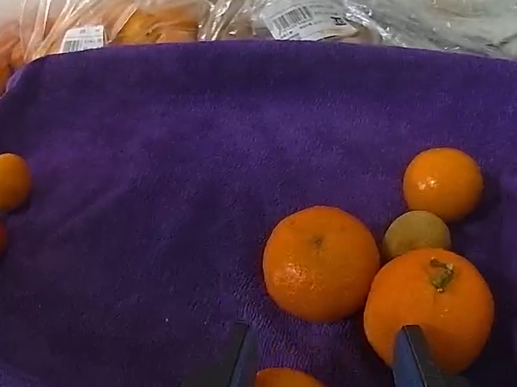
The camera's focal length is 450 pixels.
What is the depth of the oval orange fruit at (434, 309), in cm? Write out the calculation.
Real span ≈ 3.9 cm
Edges: (367, 300), (492, 318)
Span in the image = √((492 − 367)² + (318 − 300)²) = 126 px
Distance = focal length × real span / span in the image = 450 × 3.9 / 126 = 13.9 cm
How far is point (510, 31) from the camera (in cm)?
26.8
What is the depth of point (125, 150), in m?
0.23
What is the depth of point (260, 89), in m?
0.24
